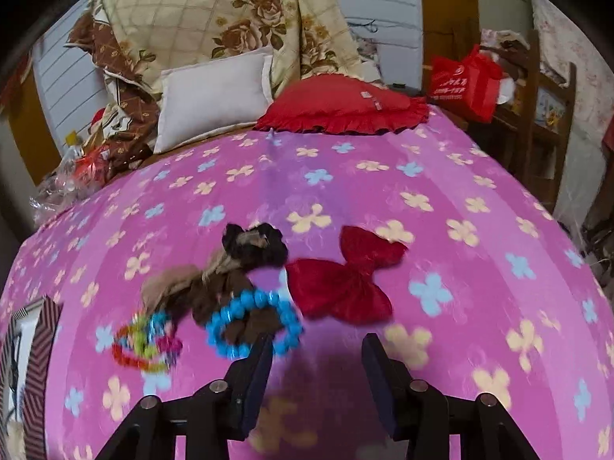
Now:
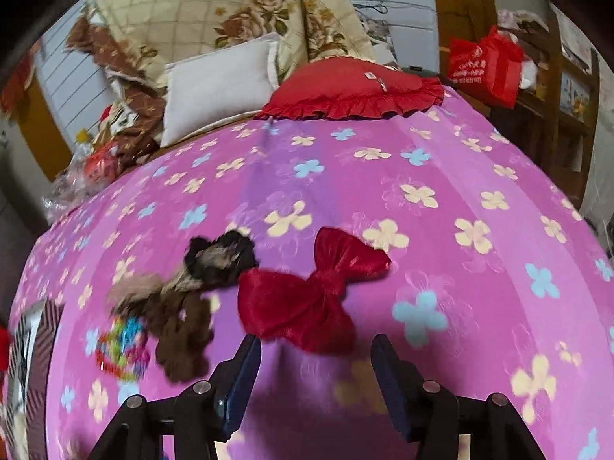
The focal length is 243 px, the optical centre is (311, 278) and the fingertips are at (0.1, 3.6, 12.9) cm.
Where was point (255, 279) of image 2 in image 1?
[300, 266]
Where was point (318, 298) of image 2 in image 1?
[355, 280]
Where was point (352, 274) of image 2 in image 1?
[377, 262]
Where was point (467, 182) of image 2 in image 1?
[454, 190]
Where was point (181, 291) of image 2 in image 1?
[222, 272]
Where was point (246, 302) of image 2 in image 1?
[296, 283]
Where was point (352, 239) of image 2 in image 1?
[371, 235]
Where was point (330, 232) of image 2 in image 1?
[352, 229]
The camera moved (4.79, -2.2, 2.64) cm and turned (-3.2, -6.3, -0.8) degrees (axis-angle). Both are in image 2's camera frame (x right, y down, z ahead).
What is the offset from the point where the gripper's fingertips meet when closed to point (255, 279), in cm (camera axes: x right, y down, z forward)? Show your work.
Same point in image 1: (300, 266)
Lens distortion: small
Without the rotation = (300, 266) rotated by (3.2, 6.3, 0.8) degrees = (327, 252)
Shift in x = 327 - 255 = 72 px
Pixels from centre = 327 - 311 = 16 px
Depth = (focal length * move right - pixels from centre * move ahead) / shift = (243 * 4.79 - 16 * 2.64) / 72 = (1163.97 - 42.24) / 72 = 1121.73 / 72 = 15.6 cm
Right of the camera = (x - centre x) * depth / focal length = (255 - 311) * 15.6 / 243 = -3.6 cm
Down from the camera = (y - centre y) * depth / focal length = (279 - 278) * 15.6 / 243 = 0.1 cm
Offset = (right, down, depth) - fingertips = (-3.6, 0.1, 15.6) - (0.1, 3.6, 12.9) = (-3.7, -3.5, 2.7) cm
Between the fingers? no
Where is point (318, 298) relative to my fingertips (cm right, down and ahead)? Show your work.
Same point in image 1: (355, 280)
Lens distortion: small
Without the rotation = (355, 280) rotated by (3.2, 6.3, 0.8) degrees = (383, 267)
Shift in x = 383 - 318 = 65 px
Pixels from centre = 383 - 311 = 72 px
Depth = (focal length * move right - pixels from centre * move ahead) / shift = (243 * 4.79 - 72 * 2.64) / 65 = (1163.97 - 190.08) / 65 = 973.89 / 65 = 15.0 cm
Right of the camera = (x - centre x) * depth / focal length = (318 - 311) * 15.0 / 243 = 0.4 cm
Down from the camera = (y - centre y) * depth / focal length = (298 - 278) * 15.0 / 243 = 1.2 cm
Offset = (right, down, depth) - fingertips = (0.4, 1.2, 15.0) - (0.1, 3.6, 12.9) = (0.3, -2.4, 2.1) cm
Between the fingers? no
